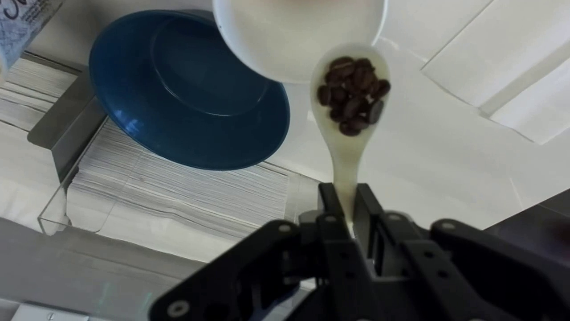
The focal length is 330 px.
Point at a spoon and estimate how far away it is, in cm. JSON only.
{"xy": [347, 146], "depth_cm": 16.3}
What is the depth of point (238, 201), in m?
0.386
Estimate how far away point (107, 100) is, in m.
0.294
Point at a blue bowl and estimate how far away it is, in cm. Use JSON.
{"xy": [194, 106], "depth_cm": 36.3}
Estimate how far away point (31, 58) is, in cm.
33.4
